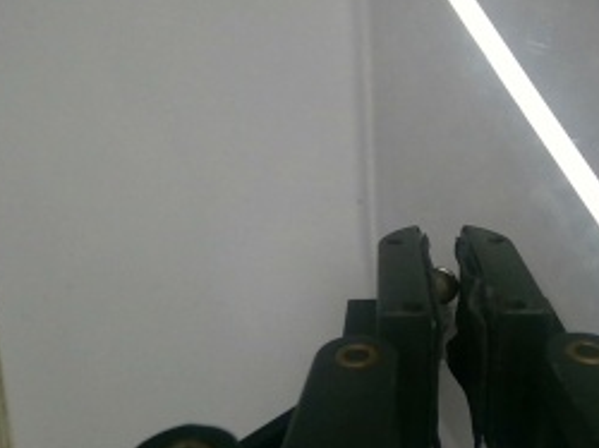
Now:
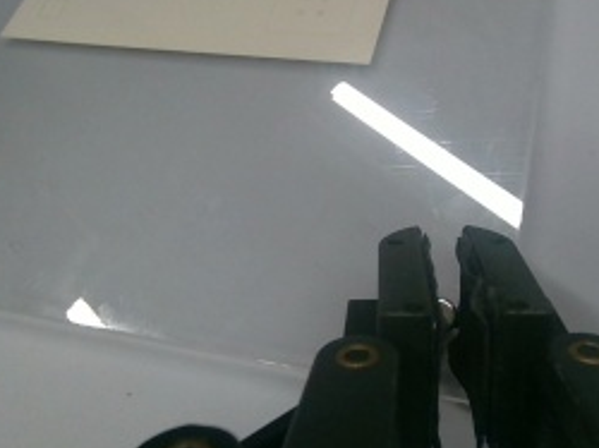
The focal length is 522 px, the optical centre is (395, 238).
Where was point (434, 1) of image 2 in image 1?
out of view
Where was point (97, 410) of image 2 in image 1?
[323, 209]
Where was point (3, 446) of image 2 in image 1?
[233, 209]
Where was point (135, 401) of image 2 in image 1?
[361, 214]
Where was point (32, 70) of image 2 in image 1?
out of view
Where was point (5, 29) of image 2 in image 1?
out of view
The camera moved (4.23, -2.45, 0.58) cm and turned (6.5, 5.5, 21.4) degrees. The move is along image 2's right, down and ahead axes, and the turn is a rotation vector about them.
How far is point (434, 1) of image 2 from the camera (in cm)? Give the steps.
Match in image 1: out of view, so can't triangulate
Estimated depth ≈ 16.1 cm
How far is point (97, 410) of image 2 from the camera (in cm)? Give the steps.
Match in image 1: (323, 209)
Lens distortion: small
Without the rotation = (323, 209) rotated by (-6.5, -5.5, -21.4) degrees = (277, 305)
Parallax in x = 277 − 97 = 180 px
Pixels from centre = 277 − 395 = -118 px
Depth = (focal length × move right − pixels from centre × move ahead) / parallax = (522 × 4.23 − (-118) × 0.58) / 180 = (2208.06 − (-68.44)) / 180 = 2276.5 / 180 = 12.6 cm
